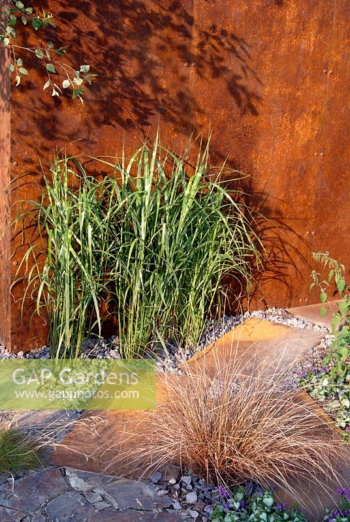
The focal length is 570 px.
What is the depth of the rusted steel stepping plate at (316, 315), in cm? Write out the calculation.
Edges: (286, 310), (341, 300)
Physical size ≈ 39.1 cm
Apparent size = √((341 - 286)² + (310 - 300)²) = 56 px
Depth = focal length × physical size / apparent size = 570 × 39.1 / 56 = 398.0 cm
